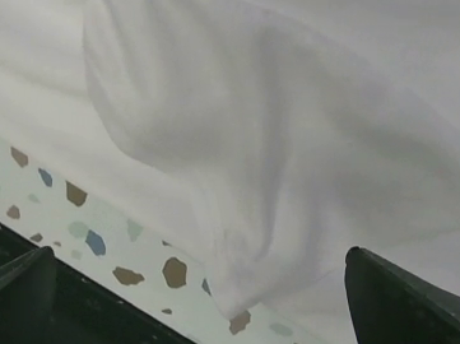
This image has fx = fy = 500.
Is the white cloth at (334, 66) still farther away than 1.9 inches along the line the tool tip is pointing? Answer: yes
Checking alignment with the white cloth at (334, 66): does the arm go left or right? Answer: right
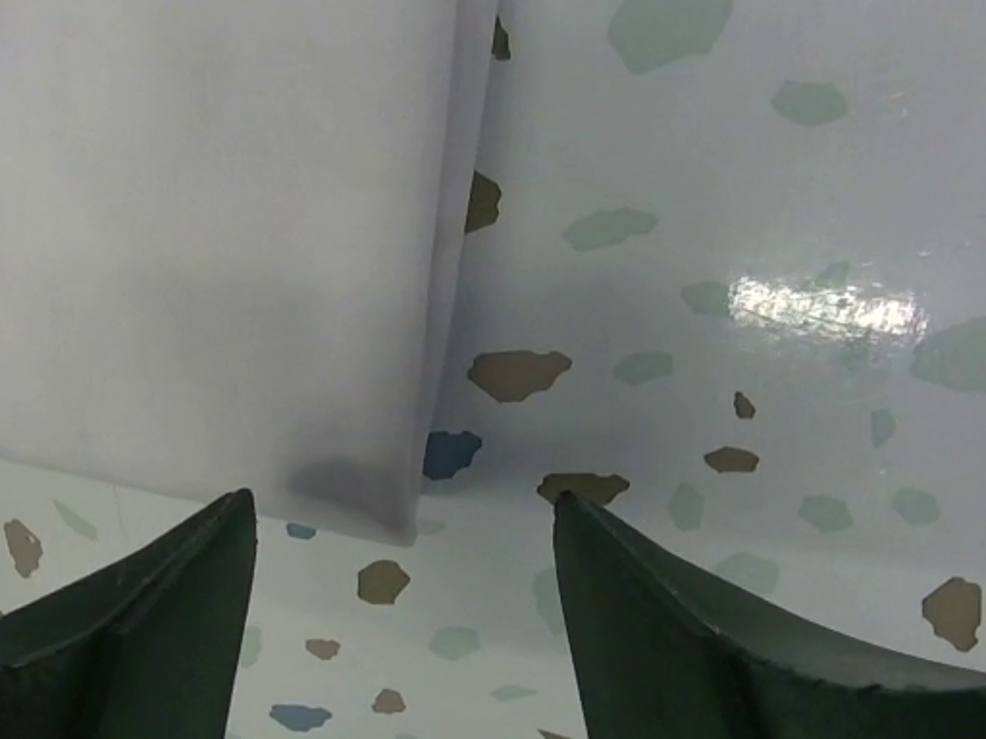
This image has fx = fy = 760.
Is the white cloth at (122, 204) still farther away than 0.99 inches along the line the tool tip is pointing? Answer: yes
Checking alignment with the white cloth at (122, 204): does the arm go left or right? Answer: left
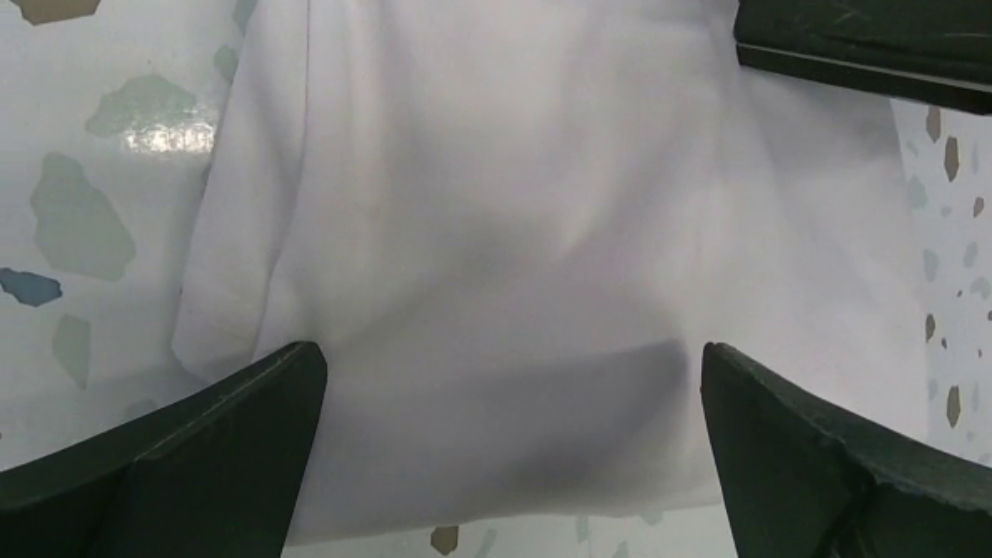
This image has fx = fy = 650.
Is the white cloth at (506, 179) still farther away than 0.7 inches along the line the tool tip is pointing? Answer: yes
